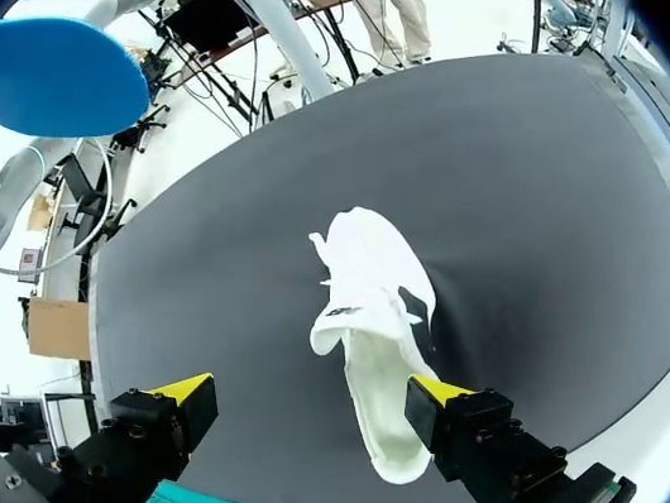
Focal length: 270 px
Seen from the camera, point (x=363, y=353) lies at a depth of 20.3 cm.
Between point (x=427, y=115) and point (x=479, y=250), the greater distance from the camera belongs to point (x=427, y=115).
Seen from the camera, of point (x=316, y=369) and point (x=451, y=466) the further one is point (x=316, y=369).
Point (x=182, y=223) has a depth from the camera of 47.9 cm.
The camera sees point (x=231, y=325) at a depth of 37.3 cm.
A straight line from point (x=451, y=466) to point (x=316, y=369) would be 27.9 cm long.
